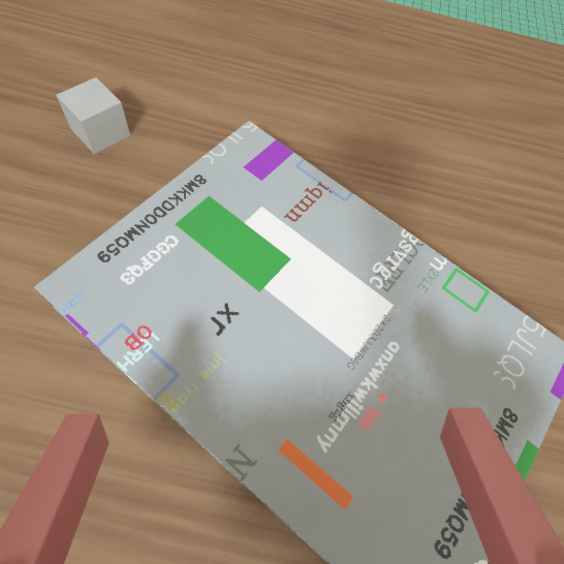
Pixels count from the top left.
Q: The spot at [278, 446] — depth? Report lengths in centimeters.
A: 17.2cm
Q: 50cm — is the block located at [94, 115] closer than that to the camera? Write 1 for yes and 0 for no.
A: 1
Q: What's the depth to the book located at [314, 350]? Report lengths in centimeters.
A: 19.2cm
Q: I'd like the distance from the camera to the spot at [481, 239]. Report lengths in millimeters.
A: 261mm
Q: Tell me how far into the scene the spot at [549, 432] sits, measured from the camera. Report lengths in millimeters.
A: 213mm
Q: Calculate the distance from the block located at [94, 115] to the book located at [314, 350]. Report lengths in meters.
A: 0.180m
